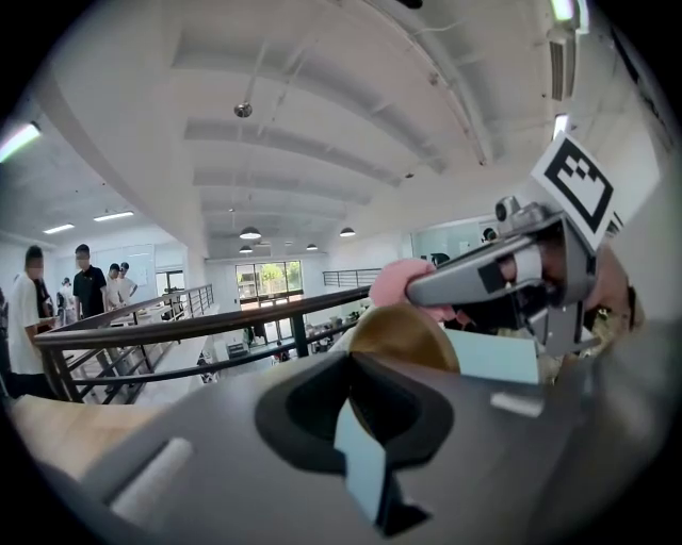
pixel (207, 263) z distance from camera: 5979 mm
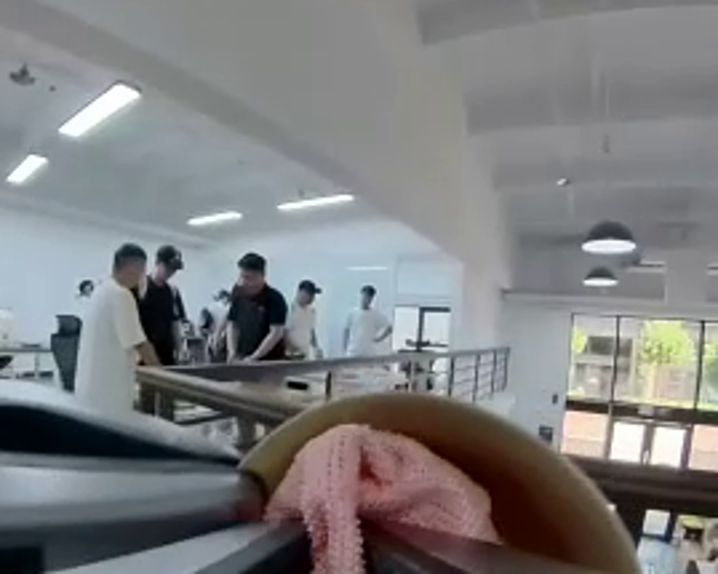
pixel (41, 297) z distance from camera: 5711 mm
